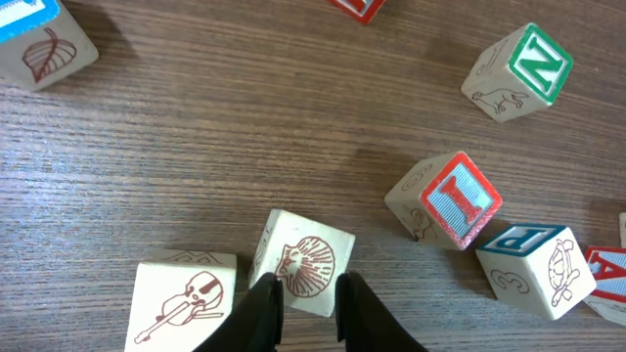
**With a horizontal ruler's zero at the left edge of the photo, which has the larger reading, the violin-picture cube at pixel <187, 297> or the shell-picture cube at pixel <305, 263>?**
the shell-picture cube

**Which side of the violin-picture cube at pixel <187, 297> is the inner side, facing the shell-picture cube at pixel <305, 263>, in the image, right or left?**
right

